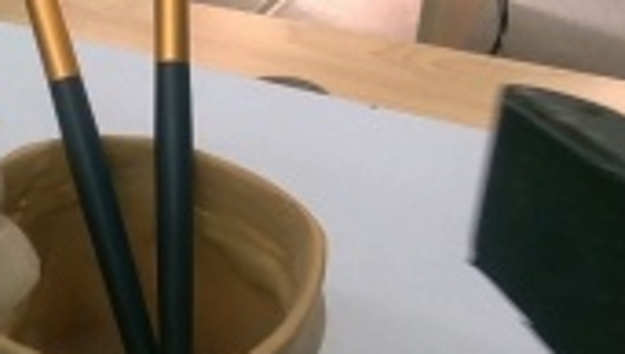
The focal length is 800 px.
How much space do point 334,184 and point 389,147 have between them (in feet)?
0.110

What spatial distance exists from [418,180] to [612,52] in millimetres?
1764

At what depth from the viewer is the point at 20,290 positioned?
0.135m

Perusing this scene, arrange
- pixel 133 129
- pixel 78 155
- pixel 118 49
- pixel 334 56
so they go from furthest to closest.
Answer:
pixel 334 56 → pixel 118 49 → pixel 133 129 → pixel 78 155

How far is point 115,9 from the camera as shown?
0.448 metres

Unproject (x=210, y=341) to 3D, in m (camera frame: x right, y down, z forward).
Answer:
(-0.024, 0.039, 0.186)

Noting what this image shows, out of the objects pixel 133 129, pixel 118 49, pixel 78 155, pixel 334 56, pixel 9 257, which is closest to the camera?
pixel 9 257

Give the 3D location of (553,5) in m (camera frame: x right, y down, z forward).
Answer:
(0.578, -0.428, 2.133)

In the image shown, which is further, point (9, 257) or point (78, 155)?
point (78, 155)

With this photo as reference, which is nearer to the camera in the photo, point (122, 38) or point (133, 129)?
point (133, 129)

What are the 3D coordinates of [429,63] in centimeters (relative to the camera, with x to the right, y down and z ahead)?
(5.5, -5.6, 41.3)

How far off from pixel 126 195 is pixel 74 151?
0.023 meters

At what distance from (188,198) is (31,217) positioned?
4.2 cm

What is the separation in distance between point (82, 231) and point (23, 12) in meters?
0.300

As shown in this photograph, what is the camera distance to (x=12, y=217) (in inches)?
6.77

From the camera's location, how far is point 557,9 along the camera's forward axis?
2119 millimetres

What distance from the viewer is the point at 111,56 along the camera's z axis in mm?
365

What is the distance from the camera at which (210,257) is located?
177 mm

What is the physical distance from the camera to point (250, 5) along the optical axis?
2.021 metres

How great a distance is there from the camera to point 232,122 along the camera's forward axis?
0.325 m

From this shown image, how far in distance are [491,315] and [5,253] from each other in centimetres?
15.7

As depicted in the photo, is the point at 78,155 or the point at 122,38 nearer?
the point at 78,155

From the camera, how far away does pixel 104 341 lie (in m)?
0.213
